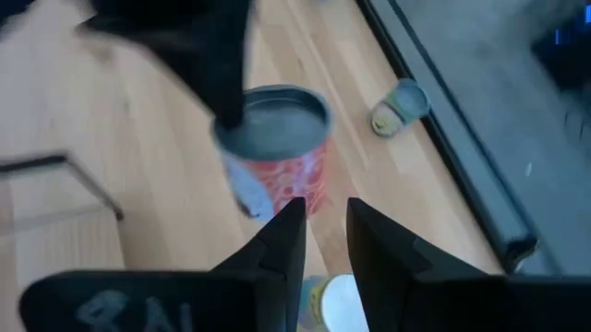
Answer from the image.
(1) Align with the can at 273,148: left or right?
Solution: Left
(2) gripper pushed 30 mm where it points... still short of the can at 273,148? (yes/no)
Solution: Yes
